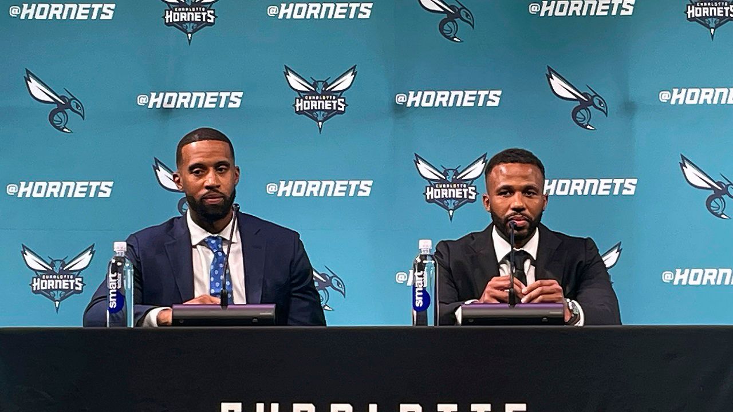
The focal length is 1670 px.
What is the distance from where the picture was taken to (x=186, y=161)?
19.6ft

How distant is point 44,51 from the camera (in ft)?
27.9

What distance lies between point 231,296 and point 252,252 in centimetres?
24

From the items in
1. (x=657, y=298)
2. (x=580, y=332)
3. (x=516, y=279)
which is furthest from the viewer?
(x=657, y=298)

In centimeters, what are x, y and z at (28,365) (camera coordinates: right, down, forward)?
(-74, 35, 362)

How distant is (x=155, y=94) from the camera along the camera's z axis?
330 inches

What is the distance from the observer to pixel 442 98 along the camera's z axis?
8.34 m

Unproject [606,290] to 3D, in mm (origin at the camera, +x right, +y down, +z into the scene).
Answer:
(816, 289, 5672)

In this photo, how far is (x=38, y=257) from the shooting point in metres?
8.30

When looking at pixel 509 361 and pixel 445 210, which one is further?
pixel 445 210

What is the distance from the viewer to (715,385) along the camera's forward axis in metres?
3.55

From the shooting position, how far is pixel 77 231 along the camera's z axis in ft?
27.3

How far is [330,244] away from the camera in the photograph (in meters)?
8.33

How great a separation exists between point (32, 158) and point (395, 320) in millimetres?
1998

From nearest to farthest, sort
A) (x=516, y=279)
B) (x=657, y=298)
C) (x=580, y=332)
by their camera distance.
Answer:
(x=580, y=332) < (x=516, y=279) < (x=657, y=298)

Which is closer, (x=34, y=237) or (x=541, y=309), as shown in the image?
(x=541, y=309)

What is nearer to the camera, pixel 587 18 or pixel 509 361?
pixel 509 361

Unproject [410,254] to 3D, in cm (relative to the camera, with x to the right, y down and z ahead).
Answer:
(22, 24, 822)

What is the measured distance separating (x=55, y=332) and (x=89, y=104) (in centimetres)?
493

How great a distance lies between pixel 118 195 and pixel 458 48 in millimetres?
1862

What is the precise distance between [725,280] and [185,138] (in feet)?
10.6

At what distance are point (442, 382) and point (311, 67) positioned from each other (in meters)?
4.99

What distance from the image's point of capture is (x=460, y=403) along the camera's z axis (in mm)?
3562
